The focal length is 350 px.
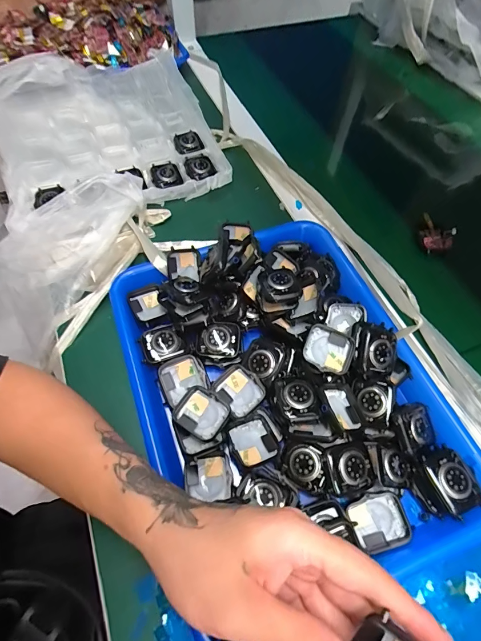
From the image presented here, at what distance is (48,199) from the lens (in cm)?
42.8

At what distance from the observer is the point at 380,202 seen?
3.445ft

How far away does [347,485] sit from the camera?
0.892 ft

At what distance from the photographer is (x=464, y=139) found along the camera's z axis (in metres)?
0.681

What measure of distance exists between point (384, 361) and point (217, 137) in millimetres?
406

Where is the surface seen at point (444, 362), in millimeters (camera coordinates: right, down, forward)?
(199, 41, 345)

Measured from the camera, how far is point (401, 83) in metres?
0.692

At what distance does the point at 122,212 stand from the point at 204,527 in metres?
0.349

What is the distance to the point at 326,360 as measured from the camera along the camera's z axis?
0.315m

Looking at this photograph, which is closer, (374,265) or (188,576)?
(188,576)

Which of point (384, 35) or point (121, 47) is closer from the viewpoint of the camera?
point (121, 47)

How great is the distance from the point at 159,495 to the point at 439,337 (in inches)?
11.94

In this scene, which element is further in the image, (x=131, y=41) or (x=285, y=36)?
(x=285, y=36)

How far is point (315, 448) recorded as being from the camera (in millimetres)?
288

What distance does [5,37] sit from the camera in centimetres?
63.6

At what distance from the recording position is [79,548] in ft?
1.320

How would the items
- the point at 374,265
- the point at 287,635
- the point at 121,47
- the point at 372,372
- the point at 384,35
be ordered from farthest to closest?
the point at 384,35, the point at 121,47, the point at 374,265, the point at 372,372, the point at 287,635

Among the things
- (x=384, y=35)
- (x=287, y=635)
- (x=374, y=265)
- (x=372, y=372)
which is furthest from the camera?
(x=384, y=35)

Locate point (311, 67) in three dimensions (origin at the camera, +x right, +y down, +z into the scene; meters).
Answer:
(0.162, -0.583, 0.815)

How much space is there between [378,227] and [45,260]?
3.251 ft

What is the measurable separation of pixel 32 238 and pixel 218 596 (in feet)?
1.277

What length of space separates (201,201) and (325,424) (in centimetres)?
31.6

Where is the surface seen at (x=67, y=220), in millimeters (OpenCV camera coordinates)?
(-201, -117, 413)
